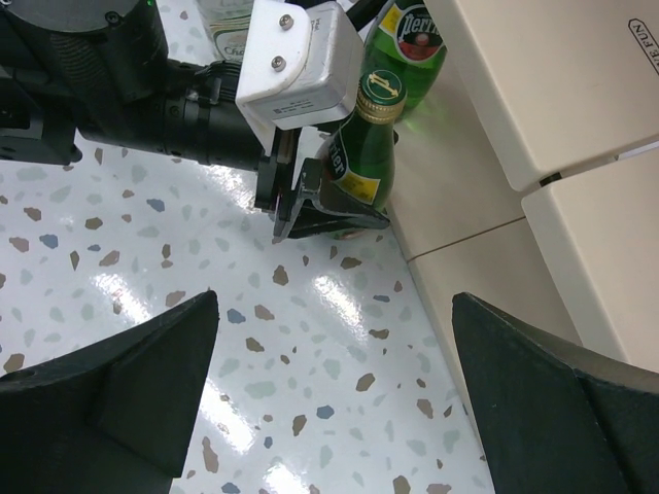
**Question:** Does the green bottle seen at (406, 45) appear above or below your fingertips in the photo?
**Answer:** Above

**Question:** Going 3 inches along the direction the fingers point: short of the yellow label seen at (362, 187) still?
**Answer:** Yes

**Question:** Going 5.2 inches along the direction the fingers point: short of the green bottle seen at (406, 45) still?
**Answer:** Yes

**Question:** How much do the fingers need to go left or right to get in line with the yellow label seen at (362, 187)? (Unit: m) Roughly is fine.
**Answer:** 0.02 meters right

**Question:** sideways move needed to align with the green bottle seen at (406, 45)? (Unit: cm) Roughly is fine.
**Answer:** 5 centimeters right

